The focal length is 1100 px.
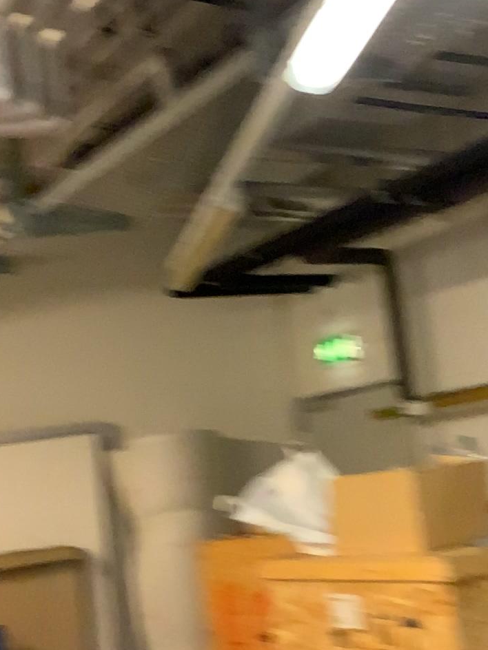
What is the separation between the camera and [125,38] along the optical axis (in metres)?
4.17

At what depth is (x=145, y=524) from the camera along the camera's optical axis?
5005 mm

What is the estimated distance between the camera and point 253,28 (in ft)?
15.0

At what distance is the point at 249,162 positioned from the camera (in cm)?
397

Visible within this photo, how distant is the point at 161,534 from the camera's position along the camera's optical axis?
5001 mm

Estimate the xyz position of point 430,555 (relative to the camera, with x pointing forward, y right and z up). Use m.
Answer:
(3.39, 0.58, -0.72)

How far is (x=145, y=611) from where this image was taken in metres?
4.97

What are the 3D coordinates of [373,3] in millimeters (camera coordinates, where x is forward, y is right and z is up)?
(3008, 354, 884)

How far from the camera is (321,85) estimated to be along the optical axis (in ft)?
10.6

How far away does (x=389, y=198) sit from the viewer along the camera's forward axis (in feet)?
16.1

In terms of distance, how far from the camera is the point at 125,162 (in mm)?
4055
